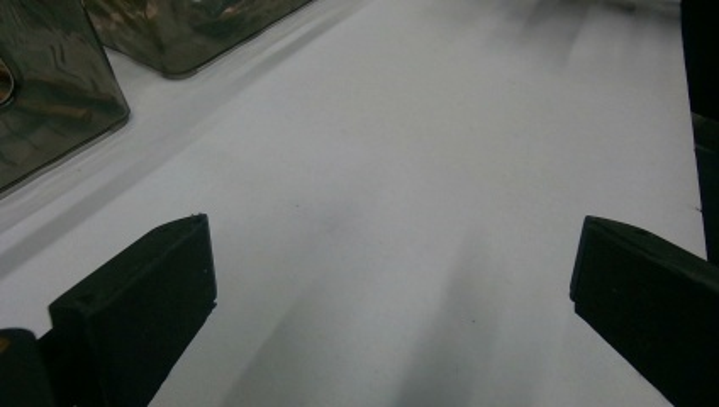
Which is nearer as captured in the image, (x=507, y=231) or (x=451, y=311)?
(x=451, y=311)

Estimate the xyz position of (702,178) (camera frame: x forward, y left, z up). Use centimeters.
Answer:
(20.1, -18.9, 1.4)

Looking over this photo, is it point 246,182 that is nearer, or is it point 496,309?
point 496,309

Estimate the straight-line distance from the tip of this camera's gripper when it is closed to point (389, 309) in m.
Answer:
0.04

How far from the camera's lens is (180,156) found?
165mm

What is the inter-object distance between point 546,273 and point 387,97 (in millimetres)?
123

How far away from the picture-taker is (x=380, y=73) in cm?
22.3

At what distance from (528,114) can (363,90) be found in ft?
0.32

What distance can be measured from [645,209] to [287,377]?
7.21 inches

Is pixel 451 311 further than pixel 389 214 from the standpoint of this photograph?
No

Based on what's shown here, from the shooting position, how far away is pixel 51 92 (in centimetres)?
13.9

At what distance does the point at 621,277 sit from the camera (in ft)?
0.24

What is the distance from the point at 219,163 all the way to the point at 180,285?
0.10 m

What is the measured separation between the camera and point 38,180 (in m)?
0.15

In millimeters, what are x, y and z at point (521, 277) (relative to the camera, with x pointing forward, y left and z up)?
(148, -65, -30)

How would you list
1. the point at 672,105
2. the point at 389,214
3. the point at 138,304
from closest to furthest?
the point at 138,304, the point at 389,214, the point at 672,105

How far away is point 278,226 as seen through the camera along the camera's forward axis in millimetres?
149

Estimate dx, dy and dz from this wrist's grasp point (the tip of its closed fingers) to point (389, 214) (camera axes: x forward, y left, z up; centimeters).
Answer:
(4.6, -0.3, 0.3)

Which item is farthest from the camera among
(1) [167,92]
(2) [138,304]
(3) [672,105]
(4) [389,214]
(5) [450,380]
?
(3) [672,105]

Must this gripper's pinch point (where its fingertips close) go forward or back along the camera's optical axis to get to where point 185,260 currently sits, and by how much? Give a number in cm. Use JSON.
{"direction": "back", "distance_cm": 3.8}

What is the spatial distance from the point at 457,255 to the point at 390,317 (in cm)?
4.0

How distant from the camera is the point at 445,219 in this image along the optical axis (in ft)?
0.53

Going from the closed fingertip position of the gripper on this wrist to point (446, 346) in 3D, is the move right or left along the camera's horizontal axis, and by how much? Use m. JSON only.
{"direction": "right", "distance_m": 0.021}

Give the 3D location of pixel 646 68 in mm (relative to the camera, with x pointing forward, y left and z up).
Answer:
(268, -211, 99)

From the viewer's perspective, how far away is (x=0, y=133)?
131mm

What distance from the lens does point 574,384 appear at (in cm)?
12.5

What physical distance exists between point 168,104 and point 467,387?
7.24 inches
